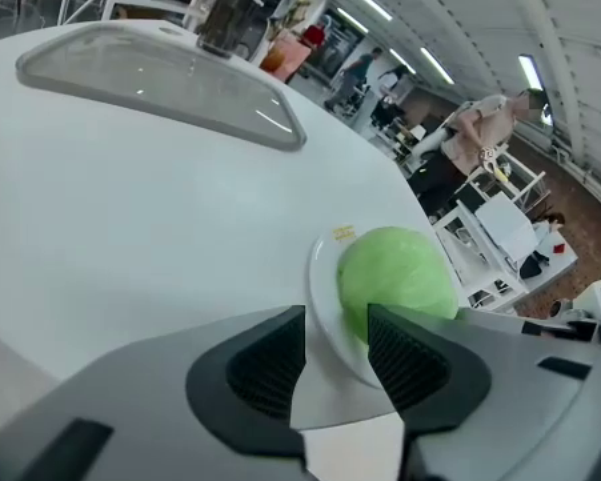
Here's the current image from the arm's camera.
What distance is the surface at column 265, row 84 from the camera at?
Along the camera's viewing axis, the surface at column 265, row 84 is 33.7 cm out.
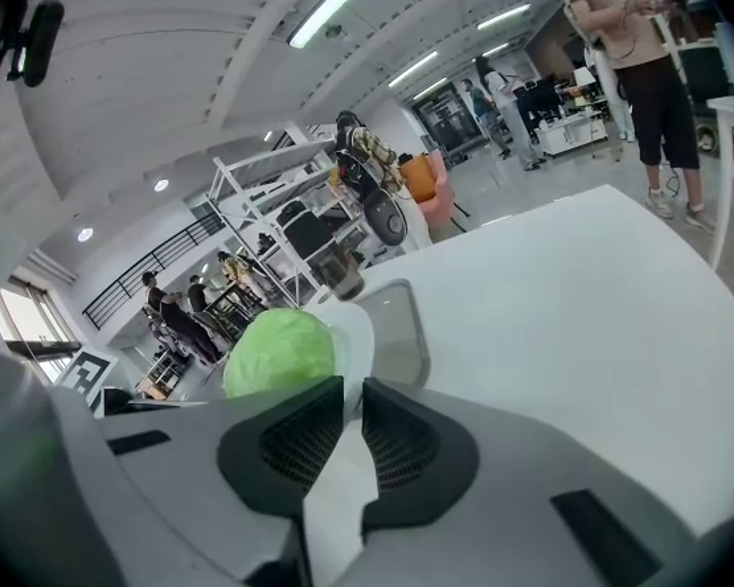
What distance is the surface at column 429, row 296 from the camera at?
Along the camera's viewing axis, the surface at column 429, row 296 is 31.8 cm out.
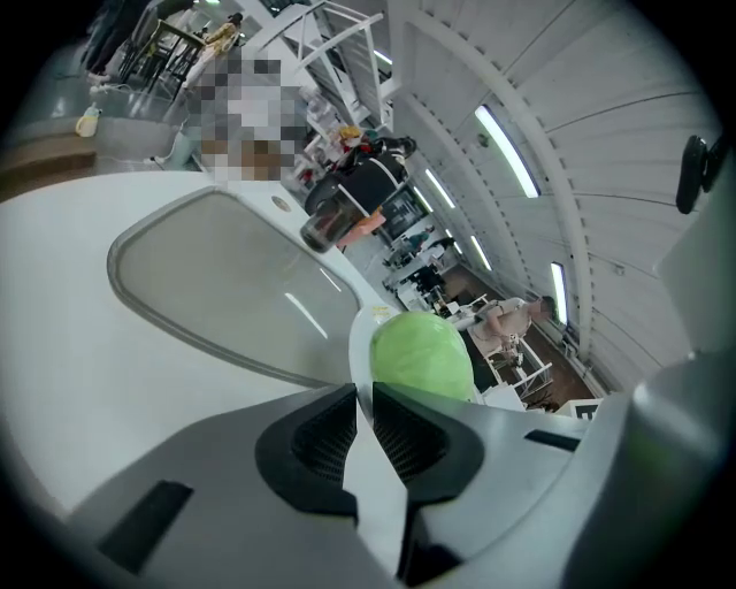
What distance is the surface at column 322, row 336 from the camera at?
Along the camera's viewing axis, the surface at column 322, row 336 is 24.5 cm out.
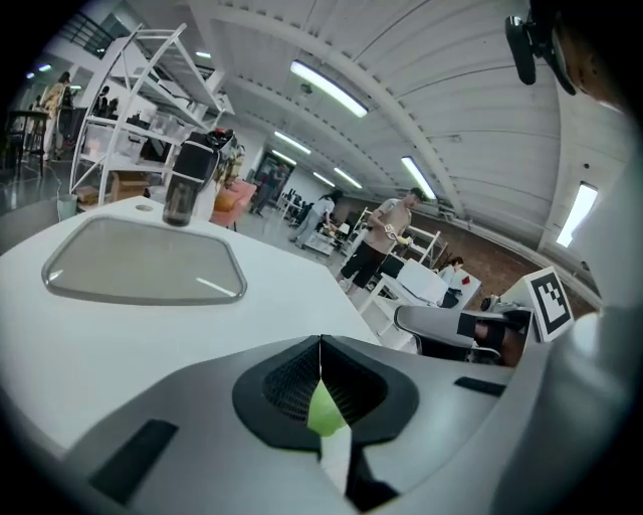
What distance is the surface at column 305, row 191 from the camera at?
Along the camera's viewing axis, the surface at column 305, row 191 is 522.7 cm out.
